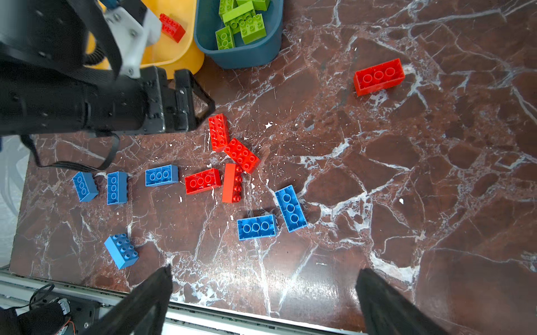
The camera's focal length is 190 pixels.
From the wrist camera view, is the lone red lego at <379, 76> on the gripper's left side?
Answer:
no
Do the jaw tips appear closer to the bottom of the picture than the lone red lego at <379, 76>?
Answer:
Yes.
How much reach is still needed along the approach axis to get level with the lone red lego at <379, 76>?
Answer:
Estimated 10.6 inches.
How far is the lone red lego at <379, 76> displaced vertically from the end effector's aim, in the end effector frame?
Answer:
Target offset 3.0 inches up.
